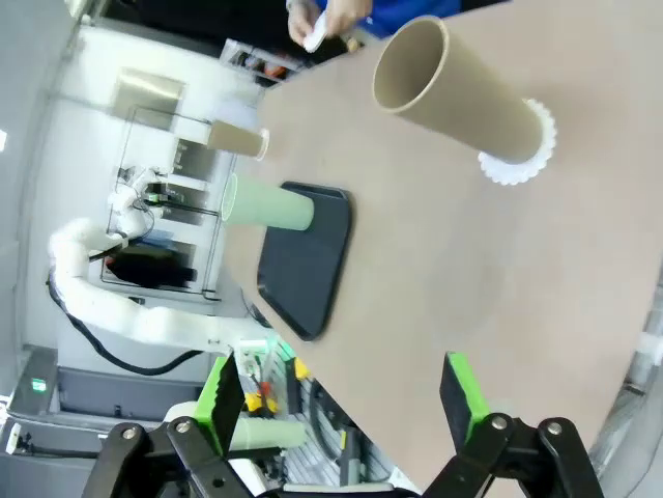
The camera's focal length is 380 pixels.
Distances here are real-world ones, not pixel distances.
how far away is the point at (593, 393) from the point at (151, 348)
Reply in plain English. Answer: Straight-line distance, the point at (151, 348) to the point at (593, 393): 4.654 m.
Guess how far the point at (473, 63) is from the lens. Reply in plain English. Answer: The point at (473, 63) lies at roughly 0.236 m from the camera.
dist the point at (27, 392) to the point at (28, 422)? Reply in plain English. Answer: Measured point to point, the point at (27, 392) and the point at (28, 422) are 0.719 m apart.
